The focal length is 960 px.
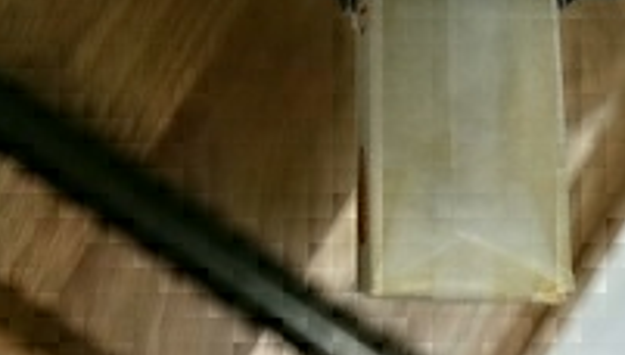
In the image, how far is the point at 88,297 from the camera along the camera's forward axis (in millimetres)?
348

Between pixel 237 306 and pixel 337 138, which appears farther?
pixel 337 138

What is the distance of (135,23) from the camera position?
36.0cm

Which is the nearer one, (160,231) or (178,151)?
(160,231)

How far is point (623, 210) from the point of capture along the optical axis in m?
0.37

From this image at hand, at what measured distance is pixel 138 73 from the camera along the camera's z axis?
0.36 metres

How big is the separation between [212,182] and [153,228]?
6.7cm

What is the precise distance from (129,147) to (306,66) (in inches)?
2.87

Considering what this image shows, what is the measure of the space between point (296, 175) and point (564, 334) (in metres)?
0.12

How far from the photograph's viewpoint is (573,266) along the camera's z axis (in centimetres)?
36.5

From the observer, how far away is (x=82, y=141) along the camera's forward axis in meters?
0.29

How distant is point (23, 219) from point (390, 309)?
0.14m

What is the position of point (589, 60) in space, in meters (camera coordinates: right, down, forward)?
(0.103, -0.044, 0.367)

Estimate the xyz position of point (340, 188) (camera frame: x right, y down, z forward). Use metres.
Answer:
(0.010, 0.004, 0.356)

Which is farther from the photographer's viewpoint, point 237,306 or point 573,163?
point 573,163

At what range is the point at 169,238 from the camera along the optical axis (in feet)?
0.95

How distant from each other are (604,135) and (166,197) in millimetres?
172

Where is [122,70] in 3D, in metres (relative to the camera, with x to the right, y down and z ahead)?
(-0.071, -0.040, 0.358)

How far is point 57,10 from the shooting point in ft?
1.18

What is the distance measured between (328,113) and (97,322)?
0.375 feet

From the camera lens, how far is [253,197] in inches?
13.96
